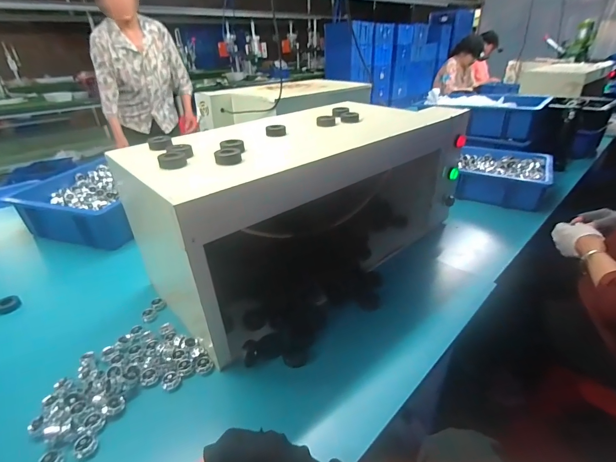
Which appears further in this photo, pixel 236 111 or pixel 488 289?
pixel 236 111

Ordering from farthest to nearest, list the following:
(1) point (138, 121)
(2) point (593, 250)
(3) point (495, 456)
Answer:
(1) point (138, 121) → (2) point (593, 250) → (3) point (495, 456)

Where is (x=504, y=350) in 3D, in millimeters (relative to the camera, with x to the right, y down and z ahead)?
(580, 353, 972)

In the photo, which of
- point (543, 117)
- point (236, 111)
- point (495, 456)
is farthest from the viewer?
point (543, 117)

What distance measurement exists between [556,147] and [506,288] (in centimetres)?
90.3

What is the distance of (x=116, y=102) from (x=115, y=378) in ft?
6.789

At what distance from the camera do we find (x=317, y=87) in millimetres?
1420

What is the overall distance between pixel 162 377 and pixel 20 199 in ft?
2.500

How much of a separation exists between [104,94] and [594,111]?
2630mm

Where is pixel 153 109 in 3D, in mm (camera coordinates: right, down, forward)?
(-1039, -814, 2216)

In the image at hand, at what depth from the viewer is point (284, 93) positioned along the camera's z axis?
4.466ft

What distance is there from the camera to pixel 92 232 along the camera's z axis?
79.9 cm

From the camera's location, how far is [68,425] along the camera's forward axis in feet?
1.372

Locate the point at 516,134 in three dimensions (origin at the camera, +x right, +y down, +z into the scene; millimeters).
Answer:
(806, -372, 1276)

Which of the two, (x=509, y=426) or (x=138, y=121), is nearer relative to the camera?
(x=509, y=426)

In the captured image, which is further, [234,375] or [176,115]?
[176,115]

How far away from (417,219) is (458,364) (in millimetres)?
579

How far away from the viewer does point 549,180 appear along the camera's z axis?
0.931 metres

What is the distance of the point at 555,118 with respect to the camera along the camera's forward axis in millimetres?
1406

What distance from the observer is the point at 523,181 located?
36.46 inches

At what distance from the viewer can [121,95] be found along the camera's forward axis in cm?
213.7

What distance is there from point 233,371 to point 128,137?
204.4cm

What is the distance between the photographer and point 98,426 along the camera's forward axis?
0.427 metres
